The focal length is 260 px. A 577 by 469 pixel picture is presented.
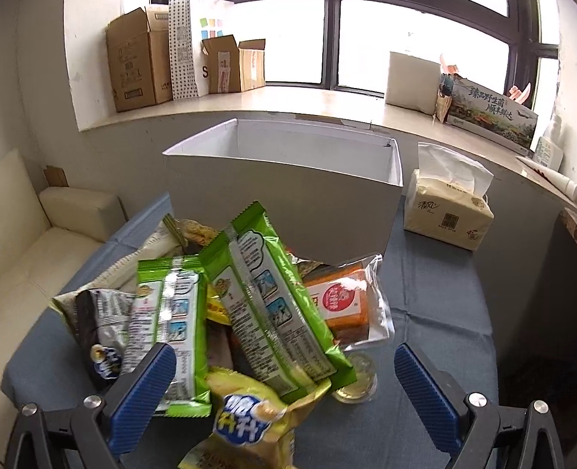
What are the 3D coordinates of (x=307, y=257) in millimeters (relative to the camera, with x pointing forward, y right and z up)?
(322, 23, -28)

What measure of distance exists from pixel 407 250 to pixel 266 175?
225 mm

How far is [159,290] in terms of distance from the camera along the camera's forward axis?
20.6 centimetres

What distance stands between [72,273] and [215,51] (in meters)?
0.865

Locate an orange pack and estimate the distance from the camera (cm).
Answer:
(340, 305), 19.1 cm

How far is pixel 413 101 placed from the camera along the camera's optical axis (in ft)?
2.199

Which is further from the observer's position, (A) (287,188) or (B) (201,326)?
(A) (287,188)

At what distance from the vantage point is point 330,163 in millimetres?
441

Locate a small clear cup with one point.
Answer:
(363, 384)

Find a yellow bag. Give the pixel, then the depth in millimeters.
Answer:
(249, 439), 114 millimeters

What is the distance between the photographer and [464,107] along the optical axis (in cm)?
55.7

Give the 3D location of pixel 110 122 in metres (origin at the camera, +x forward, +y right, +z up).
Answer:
(0.623, -0.540, 0.369)

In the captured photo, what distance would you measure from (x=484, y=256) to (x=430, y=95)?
49.6 cm

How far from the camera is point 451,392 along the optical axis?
0.208ft

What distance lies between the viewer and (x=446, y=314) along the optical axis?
261mm

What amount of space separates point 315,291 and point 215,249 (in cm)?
9.2

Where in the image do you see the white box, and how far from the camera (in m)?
(287, 196), 0.280 m

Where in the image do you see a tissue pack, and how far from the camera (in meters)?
(448, 212), 0.338 meters

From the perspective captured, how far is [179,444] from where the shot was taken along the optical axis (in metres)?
0.149

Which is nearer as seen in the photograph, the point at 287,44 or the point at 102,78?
the point at 102,78

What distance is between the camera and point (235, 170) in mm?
280

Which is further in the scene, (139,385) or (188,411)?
(188,411)
